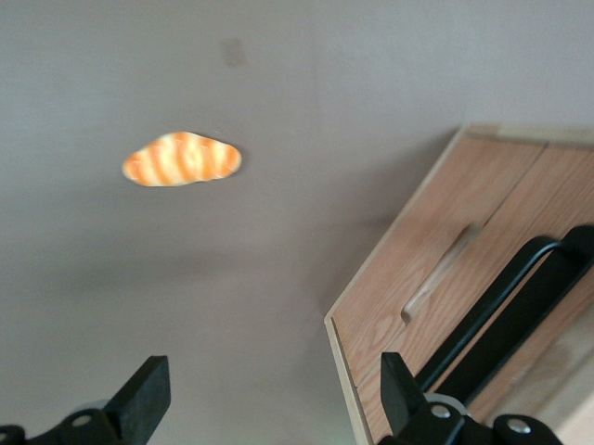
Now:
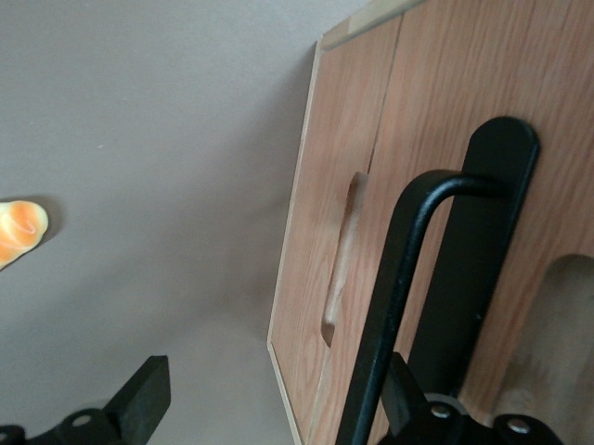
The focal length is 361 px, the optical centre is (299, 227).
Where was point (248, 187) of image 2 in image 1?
[370, 201]
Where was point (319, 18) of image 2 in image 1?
[470, 112]
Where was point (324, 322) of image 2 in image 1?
[402, 309]
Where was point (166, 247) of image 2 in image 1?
[297, 217]
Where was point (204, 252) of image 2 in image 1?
[318, 232]
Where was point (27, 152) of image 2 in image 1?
[250, 118]
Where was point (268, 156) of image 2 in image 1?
[393, 186]
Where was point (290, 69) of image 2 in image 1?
[436, 136]
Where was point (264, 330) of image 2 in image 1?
[328, 307]
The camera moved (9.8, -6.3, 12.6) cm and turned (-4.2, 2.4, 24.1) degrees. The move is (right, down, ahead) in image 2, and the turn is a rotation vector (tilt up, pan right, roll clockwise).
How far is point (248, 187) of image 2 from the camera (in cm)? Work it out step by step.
Match in image 1: (370, 201)
Lens distortion: small
With the camera's turn undone = (370, 201) rotated by (4.2, -2.4, -24.1) degrees = (333, 151)
Disparity in x = 333 − 248 = 85 px
Pixels from centre = 333 − 299 = 34 px
Depth = (focal length × move right − pixels from centre × move ahead) / disparity = (361 × 9.8 − 34 × 12.6) / 85 = (3537.8 − 428.4) / 85 = 3109.4 / 85 = 36.6 cm
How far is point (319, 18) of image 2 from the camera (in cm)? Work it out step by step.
Match in image 1: (470, 112)
Lens distortion: small
With the camera's turn undone = (470, 112) rotated by (4.2, -2.4, -24.1) degrees = (390, 26)
Disparity in x = 390 − 319 = 71 px
Pixels from centre = 390 − 299 = 91 px
Depth = (focal length × move right − pixels from centre × move ahead) / disparity = (361 × 9.8 − 91 × 12.6) / 71 = (3537.8 − 1146.6) / 71 = 2391.2 / 71 = 33.7 cm
